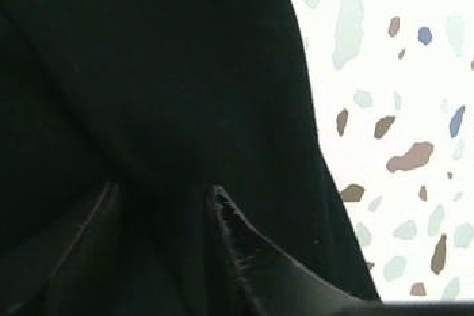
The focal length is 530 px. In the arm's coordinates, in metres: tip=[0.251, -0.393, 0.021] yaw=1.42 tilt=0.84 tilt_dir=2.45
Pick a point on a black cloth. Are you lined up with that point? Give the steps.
Black cloth: at (19, 2)
Where the gripper would land if lowered vertically: (153, 192)
Gap right in the image ≈ -0.036 m
Gap up in the image ≈ 0.052 m
Image right, in the arm's axes = (cos(yaw), sin(yaw)) = (cos(1.42), sin(1.42)) = (0.150, 0.989)
Image up, in the arm's axes = (-sin(yaw), cos(yaw)) = (-0.989, 0.150)
Move = gap right · image right + gap up · image up = -0.036 · (0.150, 0.989) + 0.052 · (-0.989, 0.150) = (-0.057, -0.028) m
Goal = tip + move = (0.251, -0.393) + (-0.057, -0.028) = (0.194, -0.421) m
Length of the move = √((-0.057)² + (-0.028)²) = 0.064 m
Lined up (within 0.02 m)? 0.064 ≥ 0.02, so no
